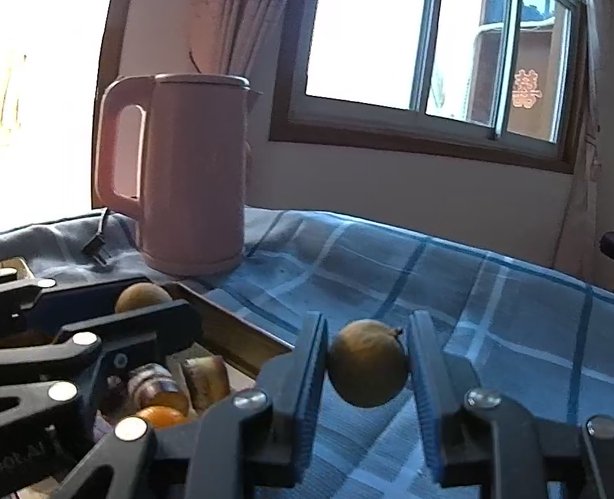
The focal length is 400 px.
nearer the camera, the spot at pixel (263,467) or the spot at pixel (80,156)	the spot at pixel (263,467)
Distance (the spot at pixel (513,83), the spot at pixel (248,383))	1.91 metres
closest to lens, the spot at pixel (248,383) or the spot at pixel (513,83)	the spot at pixel (248,383)
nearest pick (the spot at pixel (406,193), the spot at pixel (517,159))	the spot at pixel (406,193)
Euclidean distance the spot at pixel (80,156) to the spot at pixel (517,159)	1.86 metres
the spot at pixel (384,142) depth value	1.37 metres
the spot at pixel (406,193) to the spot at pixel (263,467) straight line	1.50 metres
